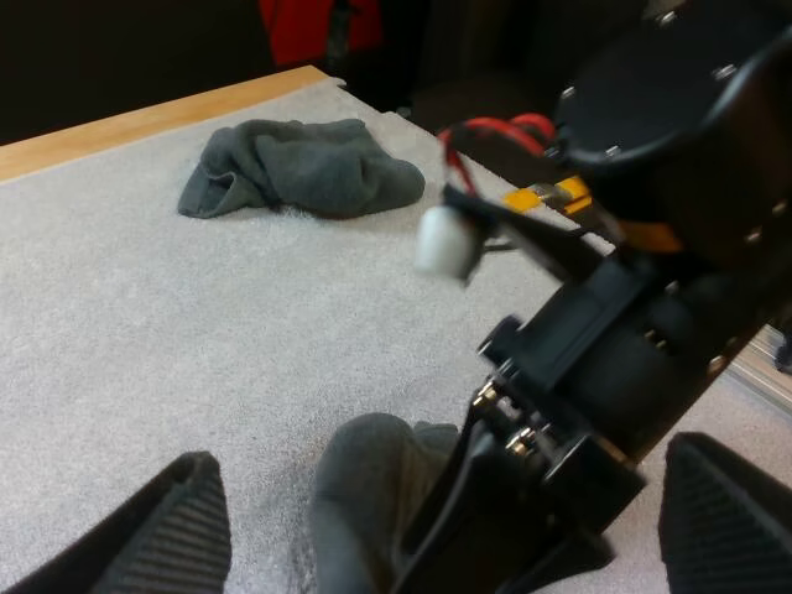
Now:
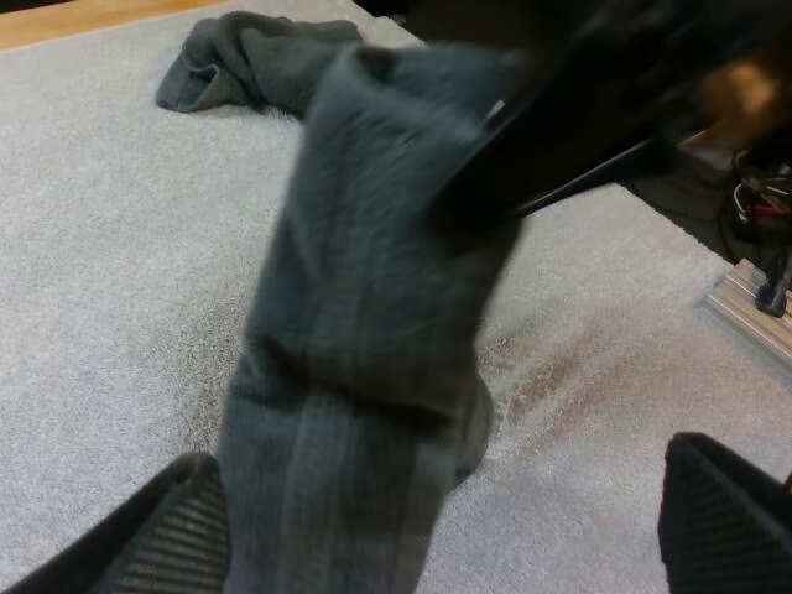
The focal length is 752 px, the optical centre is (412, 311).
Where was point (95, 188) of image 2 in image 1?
[123, 298]
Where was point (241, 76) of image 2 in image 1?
[258, 180]
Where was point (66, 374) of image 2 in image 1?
[100, 483]
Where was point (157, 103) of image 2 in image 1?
[179, 211]
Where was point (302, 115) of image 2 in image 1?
[317, 212]
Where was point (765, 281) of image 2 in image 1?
[783, 342]
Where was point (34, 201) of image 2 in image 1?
[65, 314]
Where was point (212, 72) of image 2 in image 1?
[230, 179]
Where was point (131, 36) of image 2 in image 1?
[152, 150]
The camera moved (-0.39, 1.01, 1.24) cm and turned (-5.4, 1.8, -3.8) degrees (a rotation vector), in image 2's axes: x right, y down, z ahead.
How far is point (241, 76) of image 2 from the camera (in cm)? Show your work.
In image 1: (258, 180)
Lens distortion: small
Corrected for the turn = (258, 180) rotated by (5.4, -1.8, 3.8) degrees = (241, 93)
Disparity in y = 93 − 76 = 17 px
Pixels from centre = 93 − 311 = -218 px
Depth = (focal length × move down − pixels from centre × move ahead) ÷ disparity = (752 × 1.01 − (-218) × 1.24) ÷ 17 = (759.52 − (-270.32)) ÷ 17 = 1029.84 ÷ 17 = 60.6 cm
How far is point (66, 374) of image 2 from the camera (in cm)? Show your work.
In image 1: (100, 483)
Lens distortion: small
Corrected for the turn = (100, 483) rotated by (5.4, -1.8, 3.8) degrees = (69, 390)
Disparity in y = 390 − 374 = 16 px
Pixels from centre = 390 − 311 = 79 px
Depth = (focal length × move down − pixels from centre × move ahead) ÷ disparity = (752 × 1.01 − 79 × 1.24) ÷ 16 = (759.52 − 97.96) ÷ 16 = 661.56 ÷ 16 = 41.3 cm
